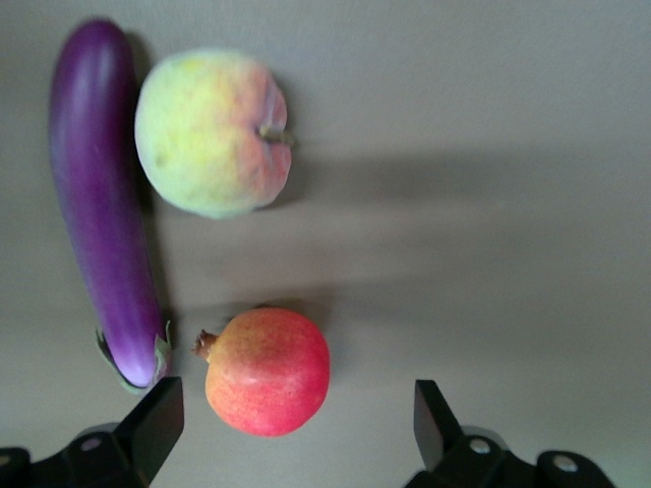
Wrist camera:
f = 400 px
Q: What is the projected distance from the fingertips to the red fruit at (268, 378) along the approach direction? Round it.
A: 0.05 metres
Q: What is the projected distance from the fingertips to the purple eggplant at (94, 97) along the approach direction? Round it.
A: 0.05 metres
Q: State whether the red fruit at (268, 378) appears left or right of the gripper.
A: Left
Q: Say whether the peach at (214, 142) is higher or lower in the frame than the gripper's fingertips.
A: Higher
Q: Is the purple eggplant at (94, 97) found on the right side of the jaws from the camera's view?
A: No
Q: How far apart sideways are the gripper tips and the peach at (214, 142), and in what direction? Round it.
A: 0.04 metres left
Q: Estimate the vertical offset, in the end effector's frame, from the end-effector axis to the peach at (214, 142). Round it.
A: 0.10 metres up
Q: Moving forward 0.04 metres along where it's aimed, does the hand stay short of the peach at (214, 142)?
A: No
